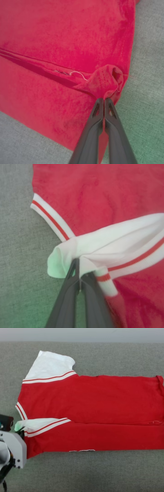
Operator: Estimate how far from the lens the faint green tint seen at (150, 139) is.
Robot: 10.0 centimeters
Operator: What depth would a depth sensor at the camera report for the spot at (148, 28)?
Robot: 11.8 centimeters
Operator: I'm trying to tell which is farther from the camera, the spot at (66, 37) or the spot at (120, 111).
Robot: the spot at (66, 37)
Operator: Determine the distance from the faint green tint seen at (150, 139) to the spot at (7, 57).
Robot: 19.5 centimeters
Operator: Give an estimate of the distance between the spot at (148, 28) and the spot at (159, 74).
Robot: 5.6 centimeters
Operator: From the camera's point of view, is the spot at (7, 57) or the spot at (159, 133) farther away?
Robot: the spot at (7, 57)
Operator: What's the distance to the spot at (21, 108) from the camera position?
Robot: 14.6 centimeters
